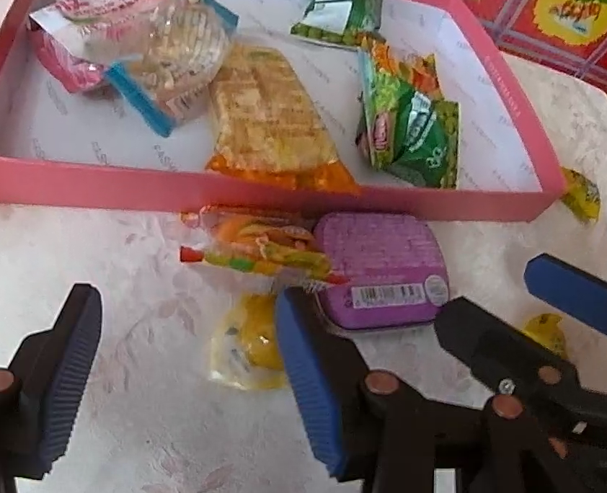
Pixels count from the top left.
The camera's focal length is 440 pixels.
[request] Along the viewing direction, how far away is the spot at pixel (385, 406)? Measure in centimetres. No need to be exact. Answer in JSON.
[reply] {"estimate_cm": 8}
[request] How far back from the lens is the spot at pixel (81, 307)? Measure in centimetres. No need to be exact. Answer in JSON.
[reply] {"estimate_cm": 10}
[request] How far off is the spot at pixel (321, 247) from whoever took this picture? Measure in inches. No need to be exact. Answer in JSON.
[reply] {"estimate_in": 6}
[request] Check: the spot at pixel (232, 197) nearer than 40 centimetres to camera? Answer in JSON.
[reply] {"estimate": true}
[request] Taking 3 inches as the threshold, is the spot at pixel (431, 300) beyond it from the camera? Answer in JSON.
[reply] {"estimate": true}
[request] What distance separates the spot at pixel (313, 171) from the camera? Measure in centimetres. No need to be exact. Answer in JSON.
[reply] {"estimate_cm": 15}
